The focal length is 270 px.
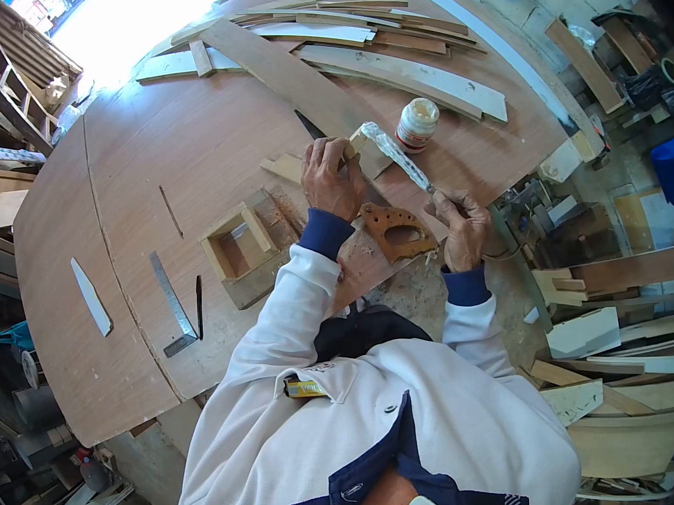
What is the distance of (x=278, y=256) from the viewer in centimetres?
53.7

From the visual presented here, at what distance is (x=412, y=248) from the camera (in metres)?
0.543

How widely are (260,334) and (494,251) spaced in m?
1.409

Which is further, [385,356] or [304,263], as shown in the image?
[304,263]

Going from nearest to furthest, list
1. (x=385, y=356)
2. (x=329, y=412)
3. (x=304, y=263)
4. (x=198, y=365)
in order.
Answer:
1. (x=329, y=412)
2. (x=385, y=356)
3. (x=304, y=263)
4. (x=198, y=365)

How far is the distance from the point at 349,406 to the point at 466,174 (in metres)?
0.572

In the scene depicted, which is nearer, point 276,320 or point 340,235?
point 276,320

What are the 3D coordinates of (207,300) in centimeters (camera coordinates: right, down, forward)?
(-29.8, 11.0, 57.1)

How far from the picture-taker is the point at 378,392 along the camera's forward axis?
0.876 feet

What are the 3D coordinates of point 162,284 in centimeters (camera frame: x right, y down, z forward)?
(-43.5, 7.9, 57.8)

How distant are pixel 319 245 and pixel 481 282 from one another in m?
0.234

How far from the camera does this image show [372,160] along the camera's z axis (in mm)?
585

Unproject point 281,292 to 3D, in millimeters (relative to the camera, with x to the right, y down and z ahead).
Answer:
(-75, 54, 361)

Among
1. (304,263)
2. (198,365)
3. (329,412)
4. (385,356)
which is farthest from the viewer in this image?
(198,365)

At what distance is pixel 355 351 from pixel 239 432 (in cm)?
22.3

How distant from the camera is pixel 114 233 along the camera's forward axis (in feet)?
1.977

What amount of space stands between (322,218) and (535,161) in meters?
0.682

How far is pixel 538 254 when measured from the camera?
4.411 feet

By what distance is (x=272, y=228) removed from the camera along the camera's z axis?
541 millimetres

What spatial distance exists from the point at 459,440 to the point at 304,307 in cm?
24.9

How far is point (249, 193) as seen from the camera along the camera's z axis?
596 mm

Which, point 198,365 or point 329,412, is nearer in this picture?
point 329,412

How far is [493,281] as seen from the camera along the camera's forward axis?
4.513 ft
